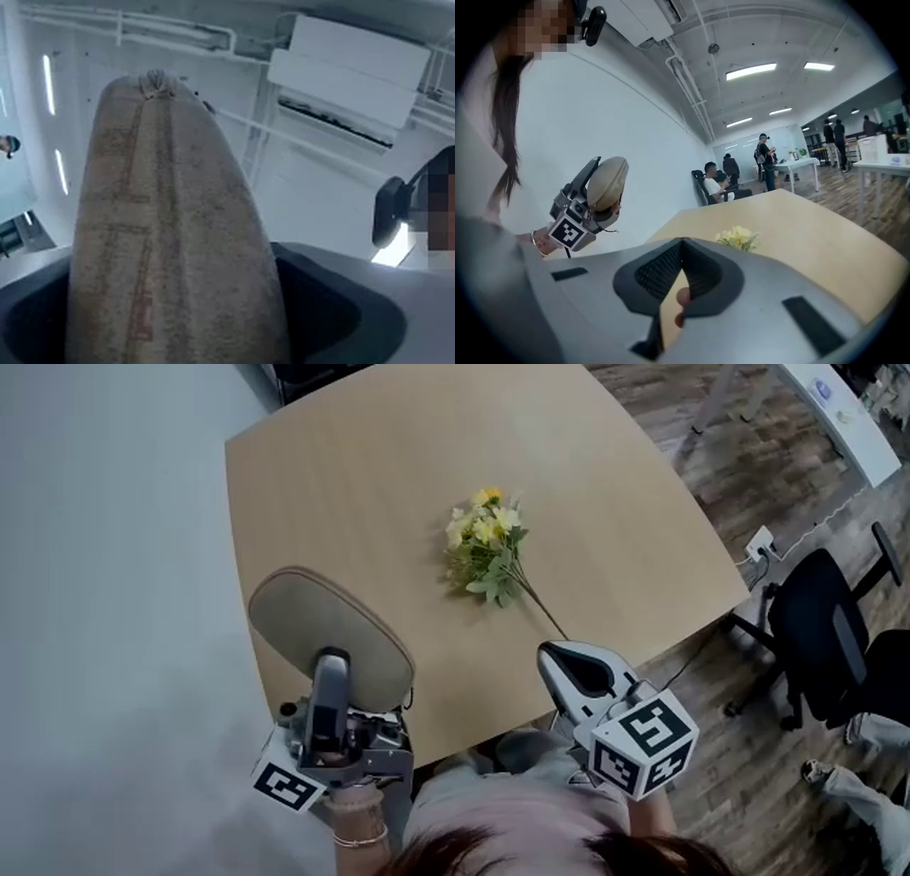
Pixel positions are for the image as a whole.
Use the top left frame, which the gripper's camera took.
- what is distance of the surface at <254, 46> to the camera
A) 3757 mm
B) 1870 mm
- B
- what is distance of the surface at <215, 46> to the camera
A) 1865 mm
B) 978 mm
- A
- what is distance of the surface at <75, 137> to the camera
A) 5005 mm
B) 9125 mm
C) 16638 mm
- A
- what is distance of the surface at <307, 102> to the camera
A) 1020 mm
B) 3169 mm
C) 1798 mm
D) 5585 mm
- C
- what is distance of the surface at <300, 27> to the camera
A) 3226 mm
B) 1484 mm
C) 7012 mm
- B
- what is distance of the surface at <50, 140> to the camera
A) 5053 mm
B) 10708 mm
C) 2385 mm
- A
